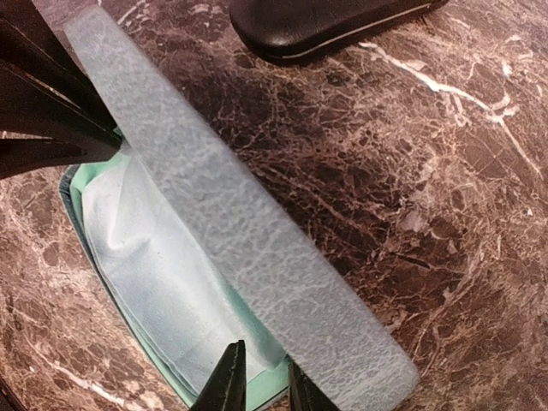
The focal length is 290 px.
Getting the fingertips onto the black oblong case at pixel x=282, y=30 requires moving 8 millimetres right, 111 millimetres up and 95 millimetres forward.
